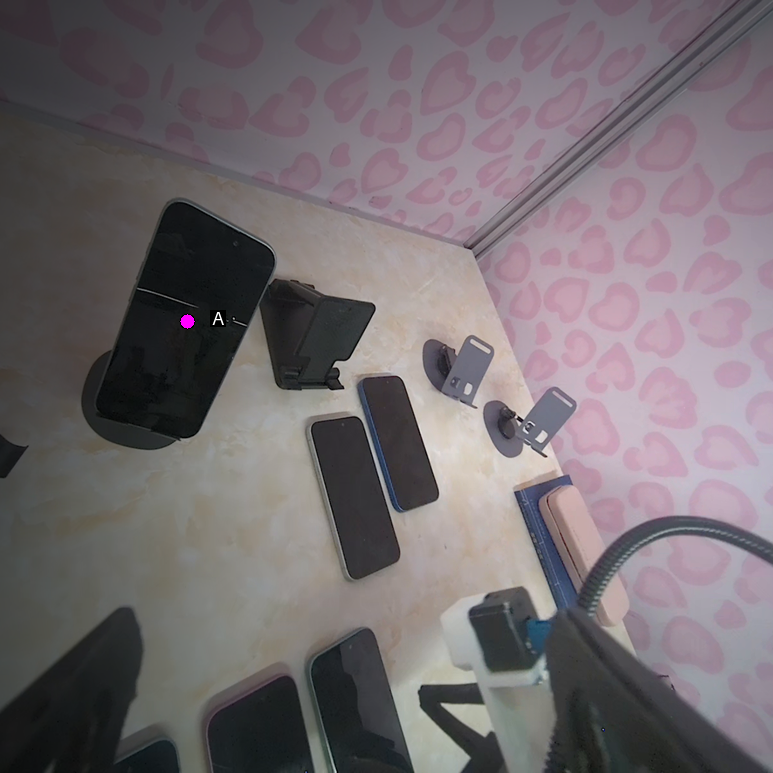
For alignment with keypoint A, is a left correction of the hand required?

Yep.

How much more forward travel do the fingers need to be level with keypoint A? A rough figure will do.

0.20m.

